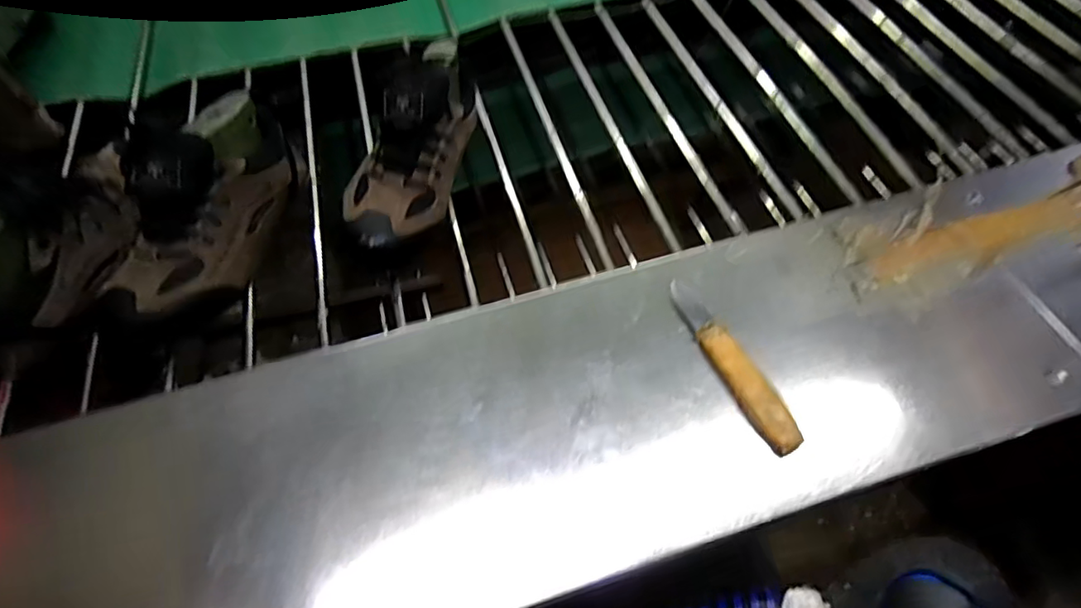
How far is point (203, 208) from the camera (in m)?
0.471
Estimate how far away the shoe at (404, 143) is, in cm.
55.2
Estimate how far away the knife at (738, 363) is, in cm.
44.9
